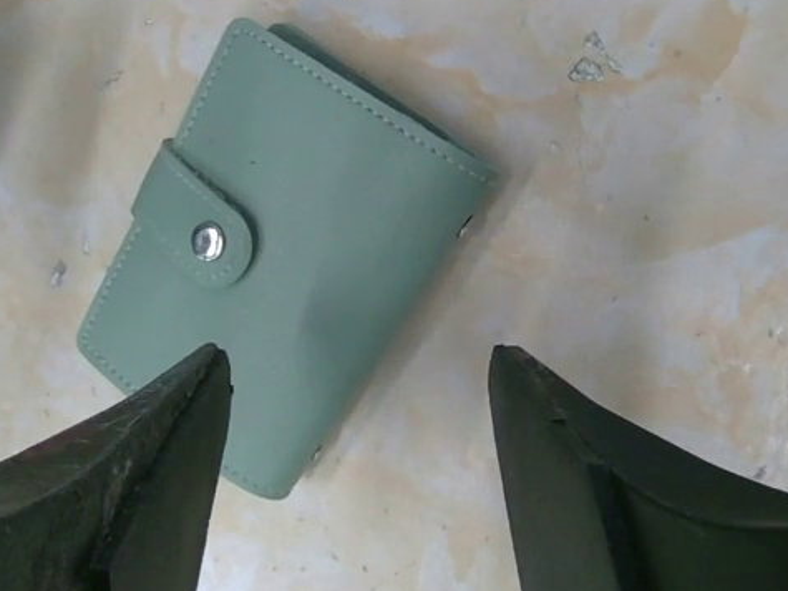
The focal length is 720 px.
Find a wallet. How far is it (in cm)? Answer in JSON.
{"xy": [311, 195], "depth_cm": 17.5}
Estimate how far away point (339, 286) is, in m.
0.176
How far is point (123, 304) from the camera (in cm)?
19.9
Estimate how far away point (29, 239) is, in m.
0.234
